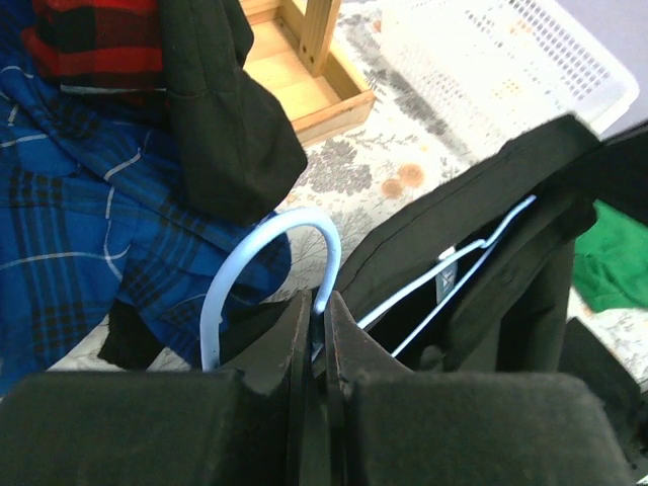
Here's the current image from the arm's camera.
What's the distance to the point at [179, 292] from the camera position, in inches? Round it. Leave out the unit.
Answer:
14
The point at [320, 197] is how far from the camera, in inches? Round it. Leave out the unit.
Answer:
20
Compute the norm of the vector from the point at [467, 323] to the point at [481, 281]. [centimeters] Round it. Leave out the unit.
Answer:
3
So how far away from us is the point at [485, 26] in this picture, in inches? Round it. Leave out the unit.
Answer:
27
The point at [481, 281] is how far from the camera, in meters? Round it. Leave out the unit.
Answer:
0.28
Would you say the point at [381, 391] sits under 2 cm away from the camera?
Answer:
No
